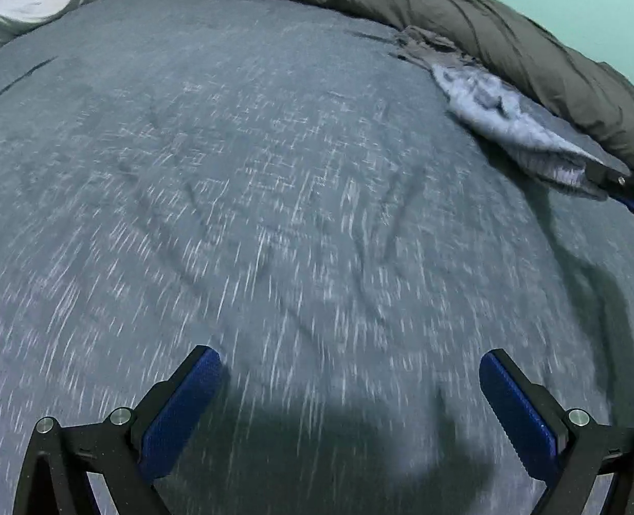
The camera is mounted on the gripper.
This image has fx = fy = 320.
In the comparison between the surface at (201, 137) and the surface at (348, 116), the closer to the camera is the surface at (201, 137).
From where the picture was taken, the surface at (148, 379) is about 12.2 cm away.
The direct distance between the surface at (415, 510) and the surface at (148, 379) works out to 13.8 cm.
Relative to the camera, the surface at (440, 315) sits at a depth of 17.4 cm.
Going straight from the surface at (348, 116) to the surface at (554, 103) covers 61.4 cm.
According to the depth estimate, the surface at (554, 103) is 52.1 cm from the camera.
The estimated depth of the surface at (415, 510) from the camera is 11.0 cm.
